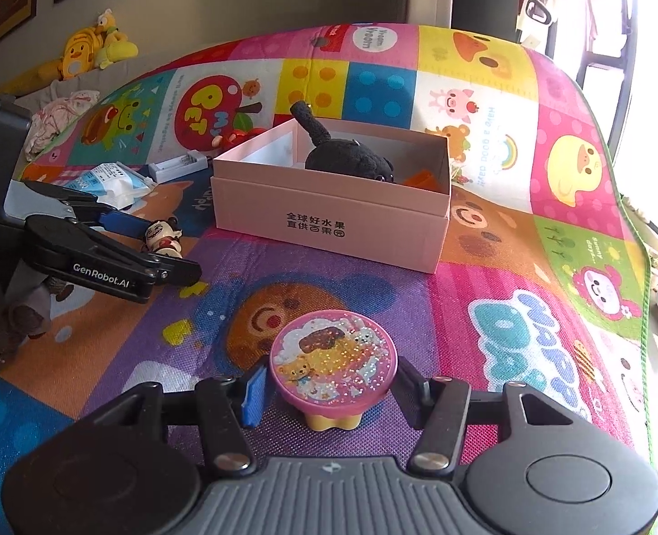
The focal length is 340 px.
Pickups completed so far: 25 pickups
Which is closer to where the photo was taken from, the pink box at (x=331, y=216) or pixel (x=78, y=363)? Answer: pixel (x=78, y=363)
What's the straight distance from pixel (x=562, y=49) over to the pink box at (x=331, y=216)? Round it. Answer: 362 centimetres
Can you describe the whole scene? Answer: A colorful cartoon mat is spread over a surface, with an open pink box holding a dark plush toy on top of it. A gripper in the foreground is around a round pink object with a glittery top, and another robot gripper reaches in from the left near a small figurine. More soft toys sit in the background at the upper left.
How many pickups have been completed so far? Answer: So far, 25 pickups have been completed.
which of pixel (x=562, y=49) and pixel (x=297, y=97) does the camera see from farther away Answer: pixel (x=562, y=49)
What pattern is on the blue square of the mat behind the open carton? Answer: Dots
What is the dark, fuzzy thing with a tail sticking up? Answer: A black plush toy
